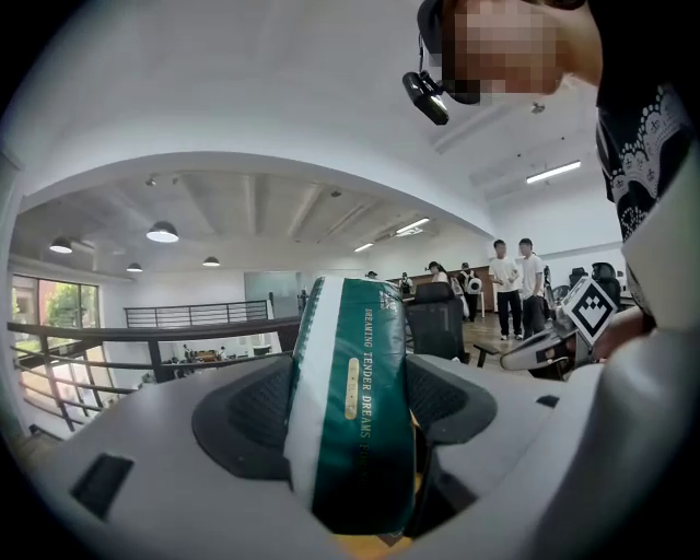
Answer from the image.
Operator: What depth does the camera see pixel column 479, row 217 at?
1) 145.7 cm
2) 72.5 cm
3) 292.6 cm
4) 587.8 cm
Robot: 3
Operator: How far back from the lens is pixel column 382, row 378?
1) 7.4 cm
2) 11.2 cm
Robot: 1
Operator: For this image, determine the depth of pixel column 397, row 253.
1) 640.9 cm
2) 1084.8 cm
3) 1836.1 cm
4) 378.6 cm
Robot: 1
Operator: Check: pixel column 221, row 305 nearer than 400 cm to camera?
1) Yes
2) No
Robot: 2
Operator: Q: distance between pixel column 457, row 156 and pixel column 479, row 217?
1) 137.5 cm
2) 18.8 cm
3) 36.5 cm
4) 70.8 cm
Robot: 1
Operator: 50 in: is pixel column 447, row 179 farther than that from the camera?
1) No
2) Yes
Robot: 2
